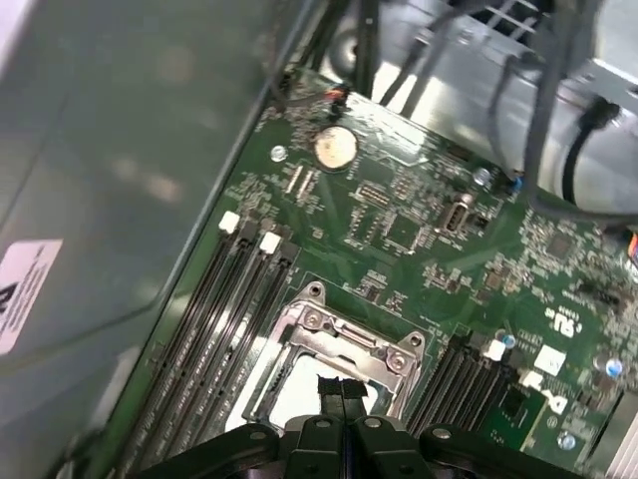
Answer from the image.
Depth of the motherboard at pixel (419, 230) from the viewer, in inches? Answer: 7.8 in.
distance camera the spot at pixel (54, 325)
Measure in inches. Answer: 4.3 in.
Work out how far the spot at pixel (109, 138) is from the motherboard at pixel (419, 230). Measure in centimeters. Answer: 14.7 cm.
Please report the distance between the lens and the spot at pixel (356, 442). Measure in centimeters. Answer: 10.7 cm.
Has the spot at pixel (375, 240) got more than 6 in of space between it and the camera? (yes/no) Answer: Yes.
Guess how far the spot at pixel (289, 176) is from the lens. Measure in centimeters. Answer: 19.7 cm.
